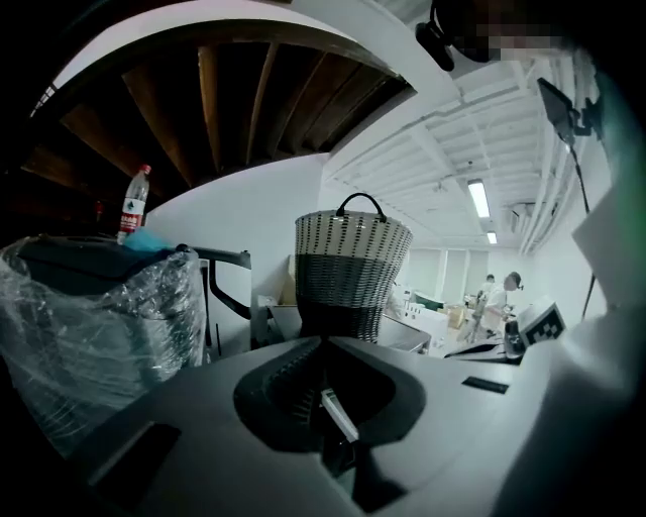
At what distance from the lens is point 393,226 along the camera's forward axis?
1.421ft

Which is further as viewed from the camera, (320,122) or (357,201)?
(357,201)

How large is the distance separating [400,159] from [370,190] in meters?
1.015

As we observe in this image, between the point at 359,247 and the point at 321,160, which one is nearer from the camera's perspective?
the point at 359,247

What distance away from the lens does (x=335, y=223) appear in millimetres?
439

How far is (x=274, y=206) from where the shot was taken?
1546 mm

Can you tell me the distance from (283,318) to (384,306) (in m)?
0.410

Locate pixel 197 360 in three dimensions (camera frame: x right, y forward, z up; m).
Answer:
(-0.337, 0.299, -0.273)

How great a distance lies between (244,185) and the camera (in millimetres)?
1346

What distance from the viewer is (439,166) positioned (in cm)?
139.2

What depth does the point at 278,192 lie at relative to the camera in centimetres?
154.4

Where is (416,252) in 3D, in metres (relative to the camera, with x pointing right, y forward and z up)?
(3.286, 4.813, 0.261)

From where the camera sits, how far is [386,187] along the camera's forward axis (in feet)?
8.035

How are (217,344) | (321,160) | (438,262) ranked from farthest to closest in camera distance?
(438,262) → (321,160) → (217,344)

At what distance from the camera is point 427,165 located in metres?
1.607

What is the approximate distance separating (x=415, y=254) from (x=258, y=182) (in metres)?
5.228

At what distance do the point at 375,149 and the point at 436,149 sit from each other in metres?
0.713

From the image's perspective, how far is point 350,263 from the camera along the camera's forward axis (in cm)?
43.6

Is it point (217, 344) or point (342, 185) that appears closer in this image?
point (217, 344)

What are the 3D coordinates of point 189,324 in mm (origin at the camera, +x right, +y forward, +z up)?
(-333, 294, -161)

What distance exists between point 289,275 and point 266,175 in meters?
1.094

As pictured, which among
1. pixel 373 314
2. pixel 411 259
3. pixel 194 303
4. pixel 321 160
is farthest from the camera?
pixel 411 259

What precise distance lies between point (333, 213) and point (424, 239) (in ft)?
16.524
